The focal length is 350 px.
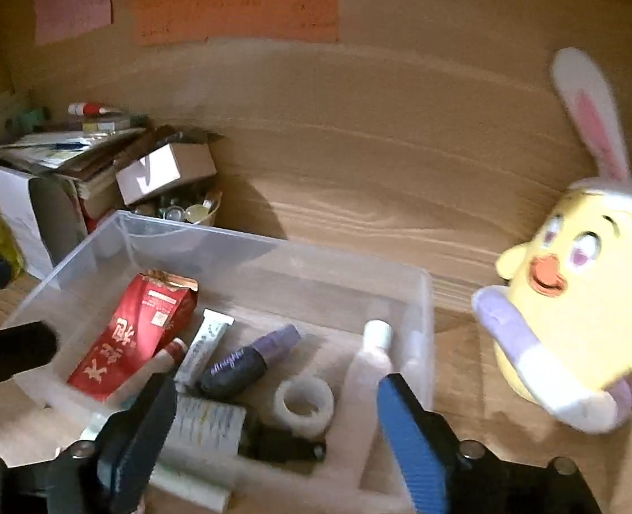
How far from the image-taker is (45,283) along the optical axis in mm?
188

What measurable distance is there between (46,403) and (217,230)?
0.192 m

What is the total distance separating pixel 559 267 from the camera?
19.5cm

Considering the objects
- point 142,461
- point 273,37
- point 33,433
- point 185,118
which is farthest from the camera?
point 185,118

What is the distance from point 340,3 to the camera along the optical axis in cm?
22.9

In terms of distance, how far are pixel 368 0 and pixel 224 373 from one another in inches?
11.88

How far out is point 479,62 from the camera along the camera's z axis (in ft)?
0.748

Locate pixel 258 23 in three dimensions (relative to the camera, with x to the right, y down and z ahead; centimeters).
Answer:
(-4.3, -20.8, 25.3)

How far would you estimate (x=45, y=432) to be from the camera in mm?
171

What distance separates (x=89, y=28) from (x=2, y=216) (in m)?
0.235

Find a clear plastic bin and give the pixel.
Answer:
[422,314]

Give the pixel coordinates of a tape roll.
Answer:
[304, 401]

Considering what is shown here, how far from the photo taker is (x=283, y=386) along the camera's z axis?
0.204 metres

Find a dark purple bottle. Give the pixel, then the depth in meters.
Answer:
[248, 359], 0.219 meters

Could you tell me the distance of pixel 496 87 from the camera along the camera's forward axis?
0.235 metres

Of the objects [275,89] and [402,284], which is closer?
[402,284]

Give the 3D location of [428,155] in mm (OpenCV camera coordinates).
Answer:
(101, -91, 289)

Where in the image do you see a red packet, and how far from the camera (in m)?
(135, 336), 0.236 m

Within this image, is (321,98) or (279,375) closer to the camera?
(279,375)

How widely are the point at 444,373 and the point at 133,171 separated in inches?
12.79

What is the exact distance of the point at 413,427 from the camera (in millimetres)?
83
